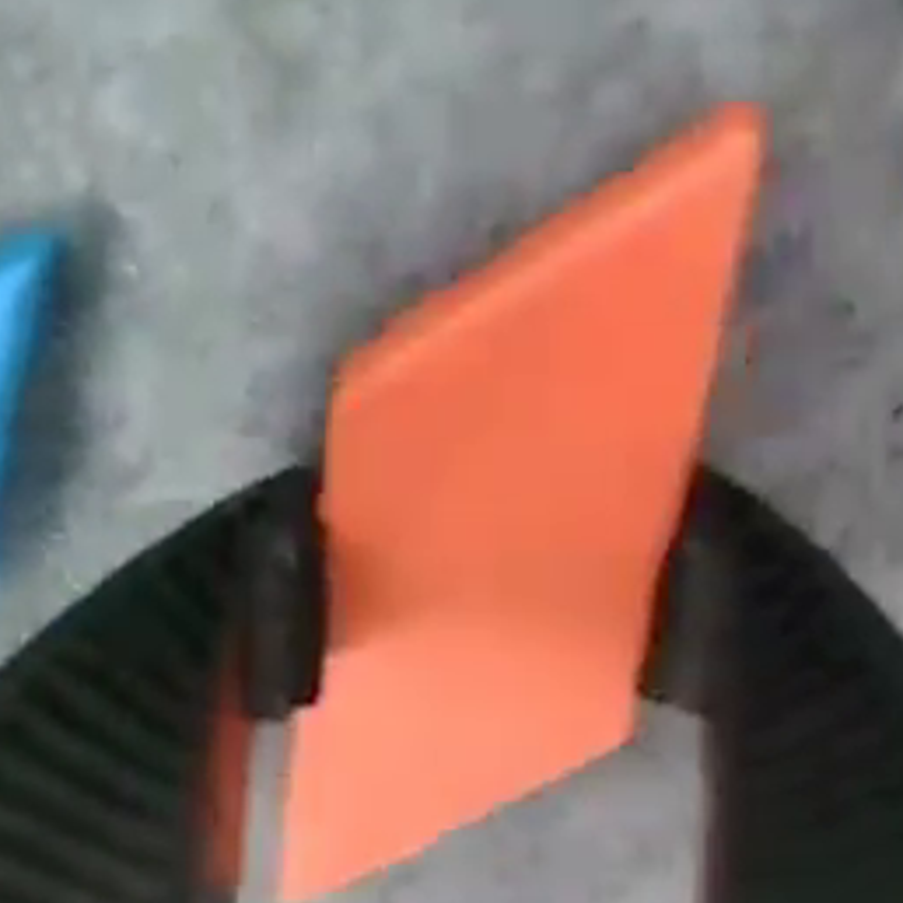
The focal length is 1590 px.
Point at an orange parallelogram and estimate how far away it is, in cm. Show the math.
Location: (519, 425)
Edges: (326, 460), (667, 538)
Apparent span = sqrt((667 - 326)^2 + (538 - 460)^2) = 350 px
Real span: about 2.5 cm
Depth = focal length * real span / apparent span = 1590 * 2.5 / 350 = 11.4 cm
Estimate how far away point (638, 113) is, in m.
0.107
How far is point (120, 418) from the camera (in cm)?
11.9
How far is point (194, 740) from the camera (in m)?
0.095
